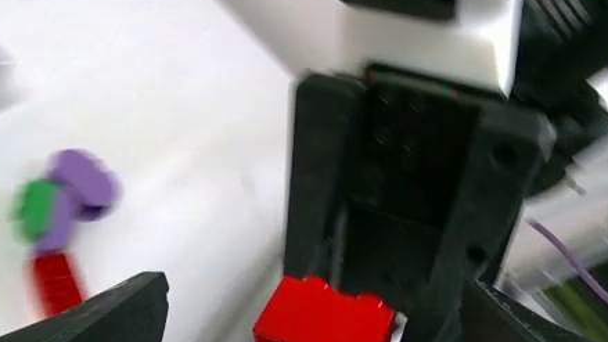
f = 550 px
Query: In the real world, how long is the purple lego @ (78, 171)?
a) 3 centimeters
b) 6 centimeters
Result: b
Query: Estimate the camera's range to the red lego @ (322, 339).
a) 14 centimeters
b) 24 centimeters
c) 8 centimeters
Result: a
